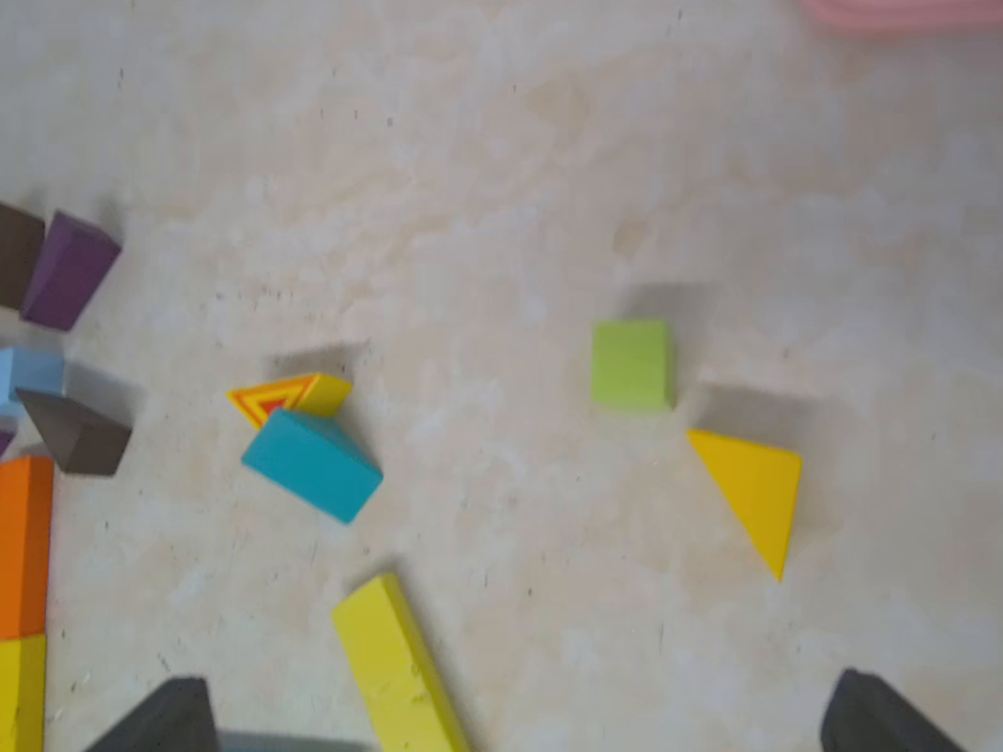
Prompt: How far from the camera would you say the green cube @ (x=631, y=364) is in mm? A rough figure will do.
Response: Approx. 248 millimeters.

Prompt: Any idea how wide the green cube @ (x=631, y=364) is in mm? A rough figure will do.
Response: Approx. 32 millimeters.

